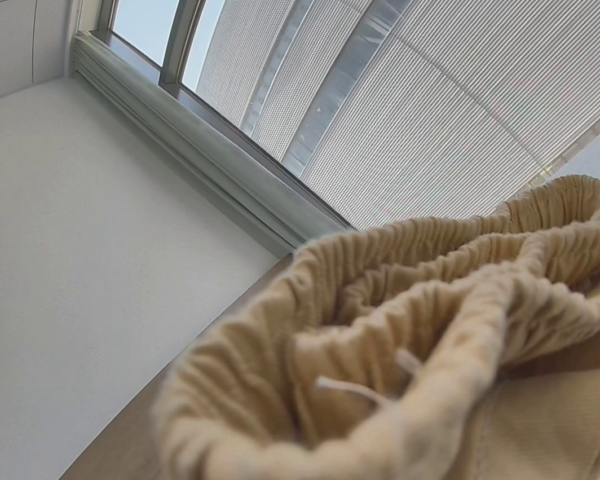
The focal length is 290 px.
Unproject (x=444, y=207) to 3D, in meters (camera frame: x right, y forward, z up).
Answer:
(0.527, 1.004, 0.130)

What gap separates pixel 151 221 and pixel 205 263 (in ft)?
1.042

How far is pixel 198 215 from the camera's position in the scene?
1.421 metres

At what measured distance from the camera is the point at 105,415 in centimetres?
71.7

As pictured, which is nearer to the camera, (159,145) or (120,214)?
(120,214)

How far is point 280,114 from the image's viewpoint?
4.108 feet

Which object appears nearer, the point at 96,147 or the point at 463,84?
the point at 463,84

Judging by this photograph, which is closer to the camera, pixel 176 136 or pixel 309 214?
pixel 309 214

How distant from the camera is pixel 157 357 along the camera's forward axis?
91.4cm

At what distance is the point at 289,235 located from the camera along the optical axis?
1.282 m

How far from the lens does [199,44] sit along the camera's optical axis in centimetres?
132.4

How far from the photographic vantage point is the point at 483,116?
80.6 cm

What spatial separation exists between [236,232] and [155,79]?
96.4 centimetres

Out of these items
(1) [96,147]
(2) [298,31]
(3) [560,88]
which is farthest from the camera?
(1) [96,147]

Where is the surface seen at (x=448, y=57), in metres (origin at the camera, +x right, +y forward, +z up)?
(0.444, 0.792, 0.604)

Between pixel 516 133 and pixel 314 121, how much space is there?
0.755 meters

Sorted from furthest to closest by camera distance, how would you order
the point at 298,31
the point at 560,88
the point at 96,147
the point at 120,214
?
the point at 96,147 → the point at 120,214 → the point at 298,31 → the point at 560,88

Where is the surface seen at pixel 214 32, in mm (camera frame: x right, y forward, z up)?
(-427, 1240, 968)

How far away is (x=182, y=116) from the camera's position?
1316mm

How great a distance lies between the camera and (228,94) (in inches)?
53.57

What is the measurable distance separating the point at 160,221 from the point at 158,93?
645 millimetres

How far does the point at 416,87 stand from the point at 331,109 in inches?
13.33

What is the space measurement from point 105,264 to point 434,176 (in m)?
1.280
